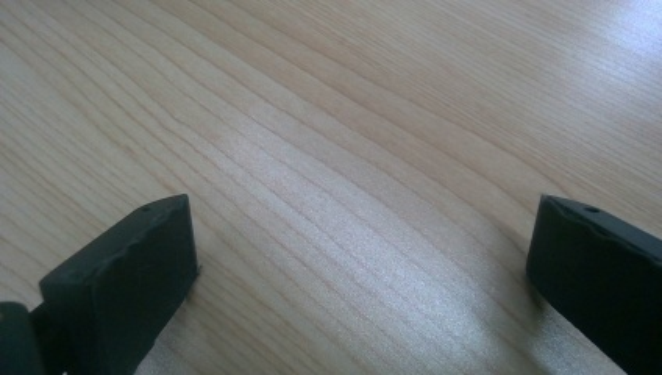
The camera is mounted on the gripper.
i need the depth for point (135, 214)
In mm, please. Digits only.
73
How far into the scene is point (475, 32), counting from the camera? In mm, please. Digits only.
139
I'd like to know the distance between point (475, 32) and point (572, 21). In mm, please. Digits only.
43
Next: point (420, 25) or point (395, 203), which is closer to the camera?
point (395, 203)
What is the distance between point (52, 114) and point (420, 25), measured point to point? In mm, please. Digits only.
146
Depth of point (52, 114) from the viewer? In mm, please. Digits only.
121
